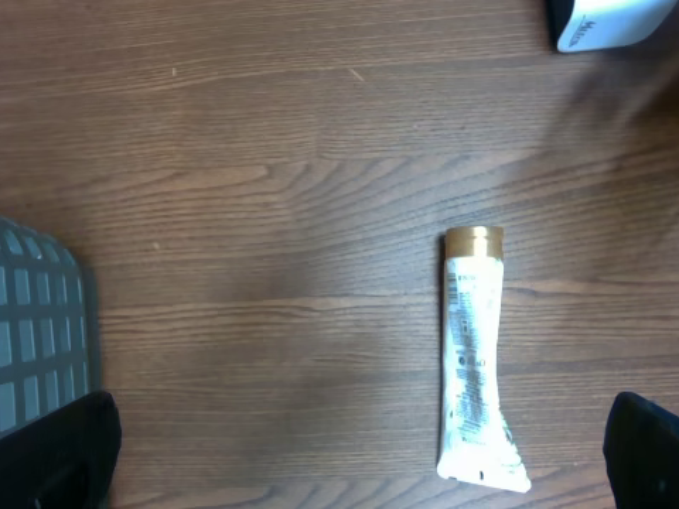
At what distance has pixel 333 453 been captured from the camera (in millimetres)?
401

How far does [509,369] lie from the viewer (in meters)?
0.400

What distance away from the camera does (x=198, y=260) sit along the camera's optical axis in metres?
0.422

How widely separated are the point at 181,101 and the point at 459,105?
0.855 feet

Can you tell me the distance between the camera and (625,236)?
406 millimetres

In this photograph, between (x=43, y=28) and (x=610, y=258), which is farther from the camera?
(x=43, y=28)

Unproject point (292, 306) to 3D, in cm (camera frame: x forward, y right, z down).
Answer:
(41.4, -4.2, 4.6)

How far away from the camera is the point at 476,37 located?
43.1 centimetres

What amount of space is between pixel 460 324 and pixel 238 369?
198 mm

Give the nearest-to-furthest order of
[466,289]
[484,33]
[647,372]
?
[466,289]
[647,372]
[484,33]

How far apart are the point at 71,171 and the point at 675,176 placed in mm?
561

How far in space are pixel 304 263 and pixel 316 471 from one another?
183 mm

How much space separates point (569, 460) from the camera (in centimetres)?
39.0

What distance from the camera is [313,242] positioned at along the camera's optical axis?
1.374 ft

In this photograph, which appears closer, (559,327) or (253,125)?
(559,327)

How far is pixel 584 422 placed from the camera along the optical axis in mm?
393

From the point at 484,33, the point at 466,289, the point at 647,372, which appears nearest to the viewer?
the point at 466,289

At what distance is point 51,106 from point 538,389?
1.710ft

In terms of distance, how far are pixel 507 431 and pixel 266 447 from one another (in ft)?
0.670

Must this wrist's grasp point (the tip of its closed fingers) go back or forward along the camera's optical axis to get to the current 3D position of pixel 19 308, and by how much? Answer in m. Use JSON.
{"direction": "forward", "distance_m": 0.204}

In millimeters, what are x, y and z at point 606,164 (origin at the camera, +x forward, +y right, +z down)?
(413, 246, -83)

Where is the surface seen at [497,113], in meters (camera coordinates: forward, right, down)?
(0.422, 0.147, -0.131)

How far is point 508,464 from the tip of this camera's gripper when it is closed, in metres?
0.311

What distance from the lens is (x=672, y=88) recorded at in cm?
41.7

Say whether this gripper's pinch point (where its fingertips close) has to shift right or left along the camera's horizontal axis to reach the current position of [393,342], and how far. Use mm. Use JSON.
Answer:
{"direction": "right", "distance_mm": 46}

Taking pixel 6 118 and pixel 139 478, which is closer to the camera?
pixel 139 478

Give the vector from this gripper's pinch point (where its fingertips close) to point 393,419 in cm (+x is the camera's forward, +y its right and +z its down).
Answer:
(30.6, 4.5, 11.1)
